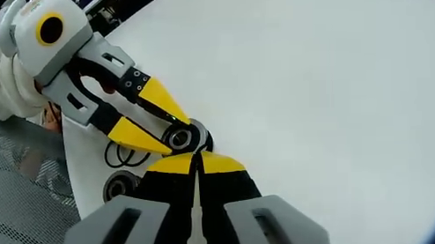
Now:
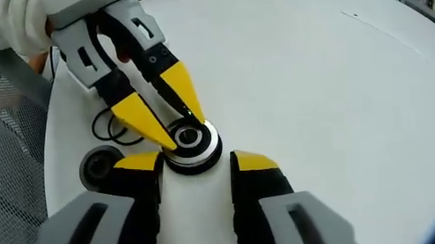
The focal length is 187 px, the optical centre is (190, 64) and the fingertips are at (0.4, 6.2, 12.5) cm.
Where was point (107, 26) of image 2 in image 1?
[86, 68]
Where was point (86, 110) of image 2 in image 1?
[97, 145]
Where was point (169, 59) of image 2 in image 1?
[142, 78]
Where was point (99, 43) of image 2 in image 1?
[82, 85]
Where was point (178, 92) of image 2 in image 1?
[158, 105]
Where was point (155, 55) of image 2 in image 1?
[129, 79]
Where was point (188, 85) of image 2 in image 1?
[165, 96]
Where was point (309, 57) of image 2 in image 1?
[280, 27]
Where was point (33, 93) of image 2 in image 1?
[47, 147]
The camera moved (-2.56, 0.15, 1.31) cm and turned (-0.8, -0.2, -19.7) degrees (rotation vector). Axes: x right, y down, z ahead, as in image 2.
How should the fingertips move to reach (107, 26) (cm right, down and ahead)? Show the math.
In image 1: (86, 68)
Lens distortion: too large to triangulate
Depth ≈ 15.1 cm
Right of the camera ≈ -7.3 cm
Down from the camera ≈ -3.4 cm
From the fingertips = (right, down, depth) - fingertips = (-7.3, -3.4, 15.1) - (0.4, 6.2, 12.5) = (-7.7, -9.6, 2.6) cm
Would closing now pinch that exact spot? no
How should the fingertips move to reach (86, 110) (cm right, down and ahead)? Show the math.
In image 1: (97, 145)
Lens distortion: too large to triangulate
Depth ≈ 18.8 cm
Right of the camera ≈ -12.0 cm
Down from the camera ≈ 5.3 cm
From the fingertips = (right, down, depth) - fingertips = (-12.0, 5.3, 18.8) - (0.4, 6.2, 12.5) = (-12.4, -0.9, 6.3) cm
Would closing now pinch that exact spot? no
